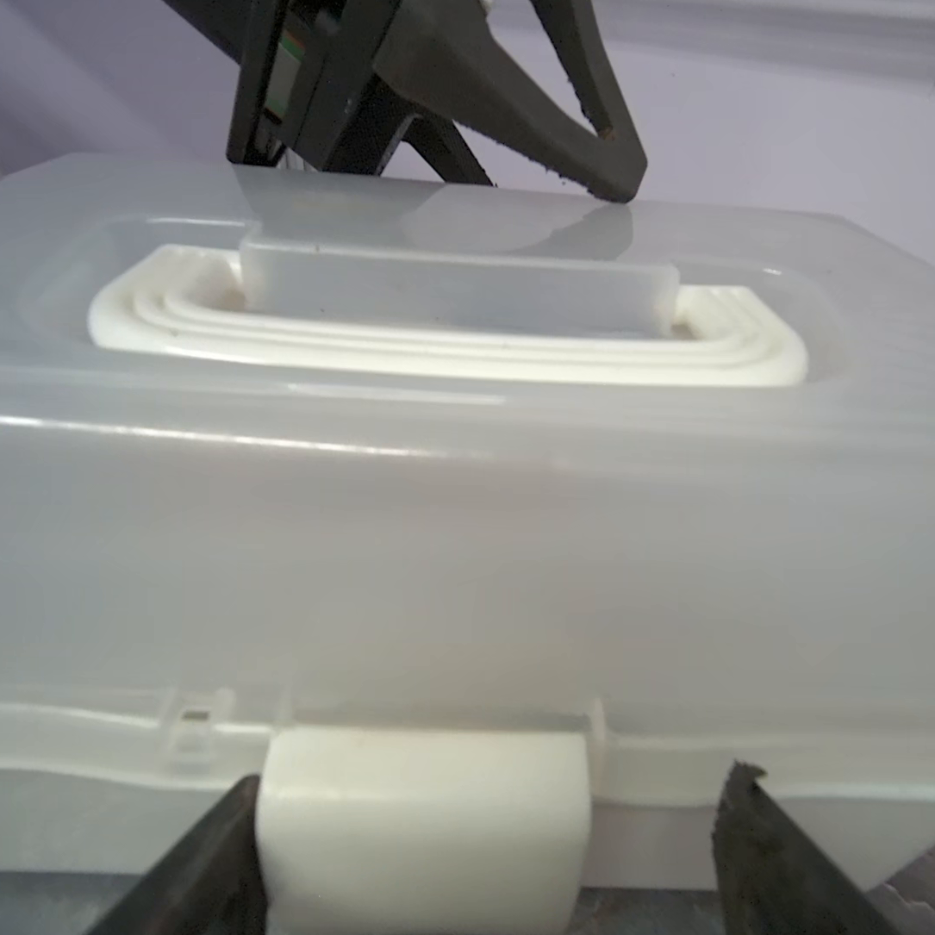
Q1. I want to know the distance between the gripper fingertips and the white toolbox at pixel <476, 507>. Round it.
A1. ~5 cm

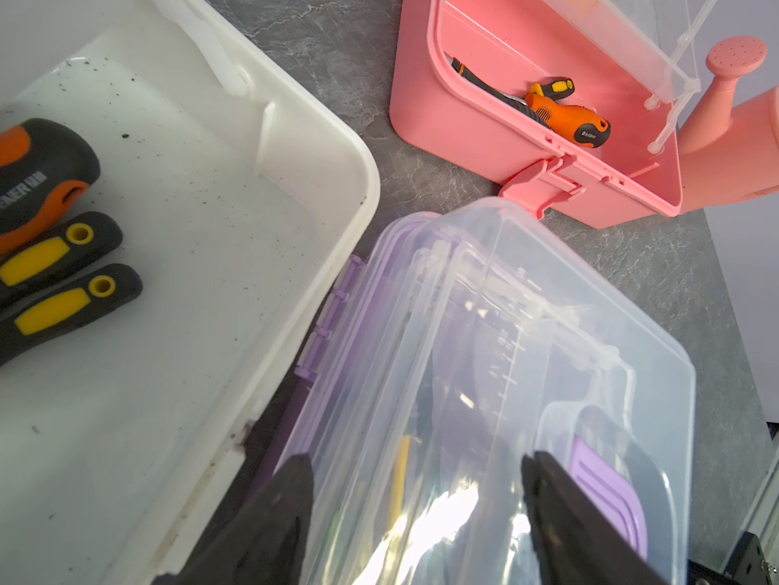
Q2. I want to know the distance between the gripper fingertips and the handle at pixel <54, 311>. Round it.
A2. ~15 cm

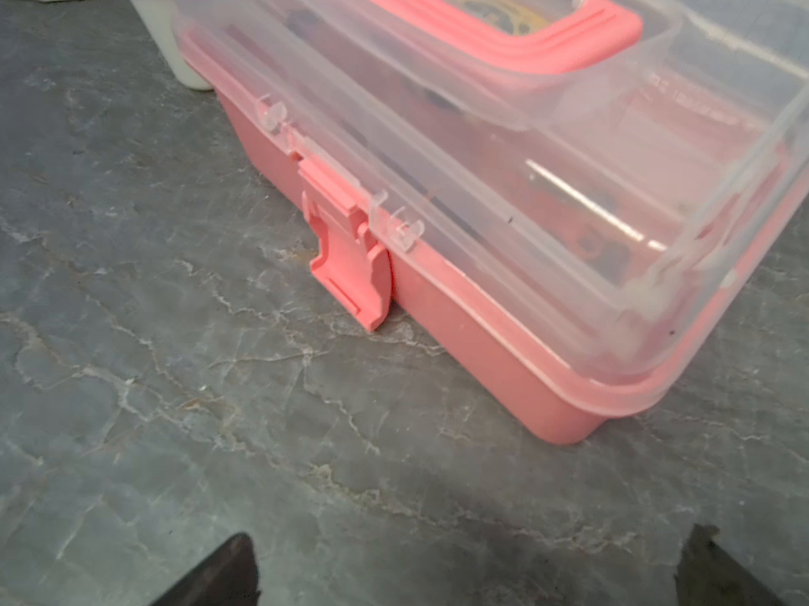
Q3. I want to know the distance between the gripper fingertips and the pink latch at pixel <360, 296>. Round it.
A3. ~15 cm

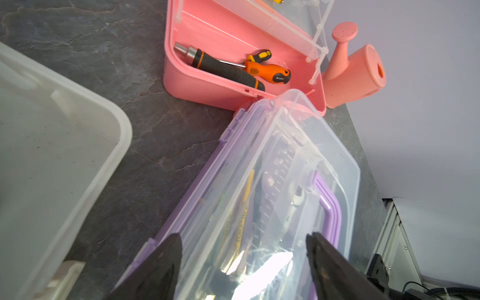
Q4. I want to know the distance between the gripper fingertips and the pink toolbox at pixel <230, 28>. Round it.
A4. ~32 cm

